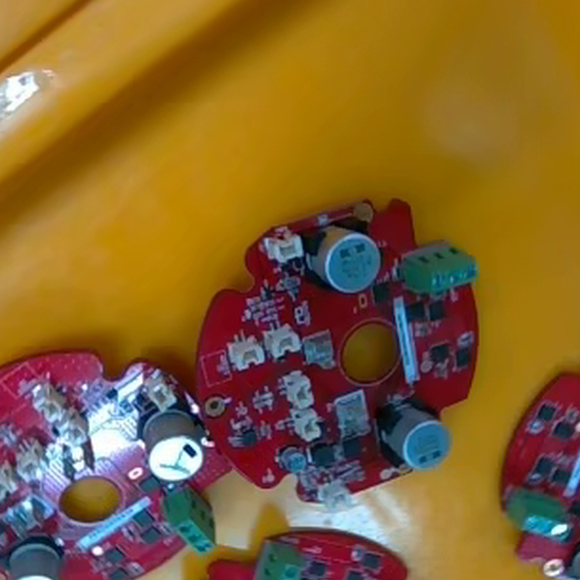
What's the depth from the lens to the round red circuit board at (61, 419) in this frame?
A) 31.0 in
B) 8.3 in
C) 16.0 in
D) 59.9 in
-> B
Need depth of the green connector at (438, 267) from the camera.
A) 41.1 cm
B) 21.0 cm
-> B
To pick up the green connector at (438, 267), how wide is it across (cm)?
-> 2.0 cm
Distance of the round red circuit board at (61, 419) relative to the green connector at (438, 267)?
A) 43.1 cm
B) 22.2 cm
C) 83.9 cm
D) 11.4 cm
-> D
